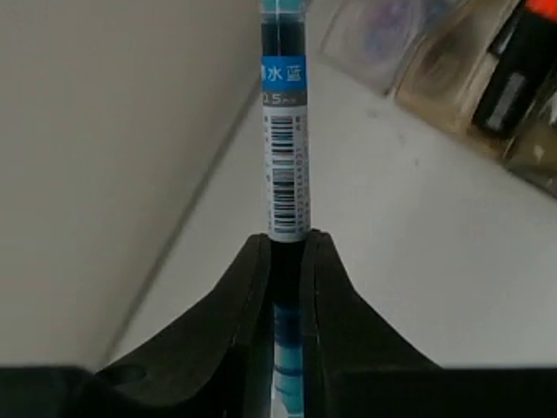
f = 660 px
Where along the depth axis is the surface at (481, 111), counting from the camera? 359 millimeters
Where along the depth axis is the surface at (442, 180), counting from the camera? 403 millimeters
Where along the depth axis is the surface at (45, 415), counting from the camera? 34 millimeters
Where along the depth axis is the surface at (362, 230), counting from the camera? 450 millimeters
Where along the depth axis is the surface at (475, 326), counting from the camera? 377 millimeters
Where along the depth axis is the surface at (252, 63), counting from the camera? 552 millimeters
